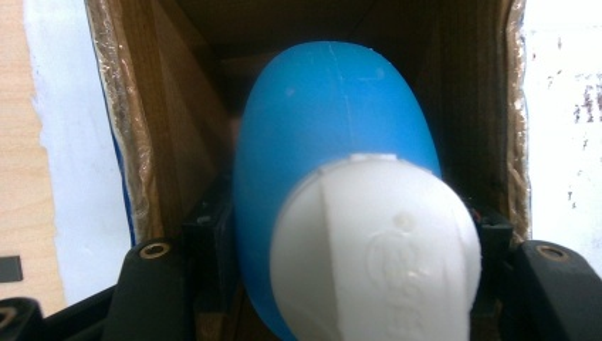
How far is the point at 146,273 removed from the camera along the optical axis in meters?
0.06

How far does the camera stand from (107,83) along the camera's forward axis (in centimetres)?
6.8

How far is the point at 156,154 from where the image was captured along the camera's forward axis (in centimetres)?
8.0

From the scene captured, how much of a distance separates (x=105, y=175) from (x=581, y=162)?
0.39 m

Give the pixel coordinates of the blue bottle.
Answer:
(334, 128)

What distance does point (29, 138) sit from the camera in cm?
23.2

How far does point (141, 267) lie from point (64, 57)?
23.9 centimetres

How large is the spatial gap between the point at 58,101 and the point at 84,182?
0.06 meters

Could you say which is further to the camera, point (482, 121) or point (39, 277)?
point (39, 277)

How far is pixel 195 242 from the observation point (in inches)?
2.71

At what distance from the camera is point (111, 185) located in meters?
0.24

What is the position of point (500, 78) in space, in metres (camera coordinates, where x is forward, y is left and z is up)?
(0.077, -0.050, 0.023)

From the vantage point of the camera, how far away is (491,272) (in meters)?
0.07

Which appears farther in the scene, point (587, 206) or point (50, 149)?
point (587, 206)

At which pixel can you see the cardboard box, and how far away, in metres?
(141, 142), 0.072 metres

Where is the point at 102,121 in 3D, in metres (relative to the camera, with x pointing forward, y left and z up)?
(0.230, 0.149, 0.037)

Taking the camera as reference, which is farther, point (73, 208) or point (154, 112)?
point (73, 208)

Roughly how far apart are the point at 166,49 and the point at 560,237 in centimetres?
32.8

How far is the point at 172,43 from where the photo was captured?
10.7 cm
